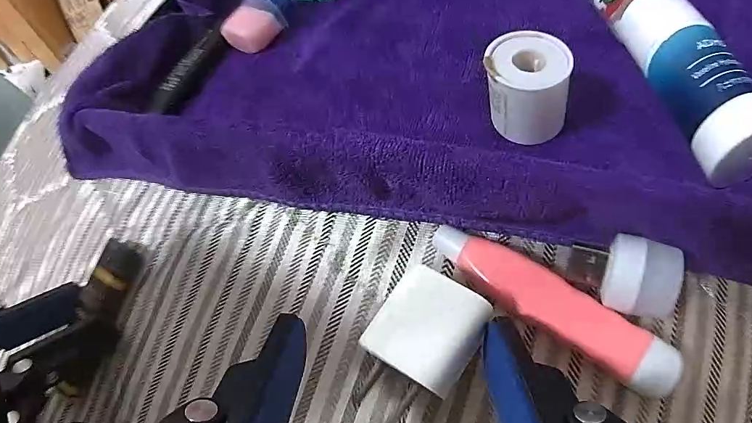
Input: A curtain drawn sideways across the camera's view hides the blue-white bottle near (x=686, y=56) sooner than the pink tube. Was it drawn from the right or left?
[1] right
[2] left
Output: 1
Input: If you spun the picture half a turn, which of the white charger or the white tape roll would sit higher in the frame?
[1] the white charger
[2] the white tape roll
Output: 1
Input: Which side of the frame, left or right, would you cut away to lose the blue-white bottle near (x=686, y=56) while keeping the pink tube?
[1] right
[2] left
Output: 1
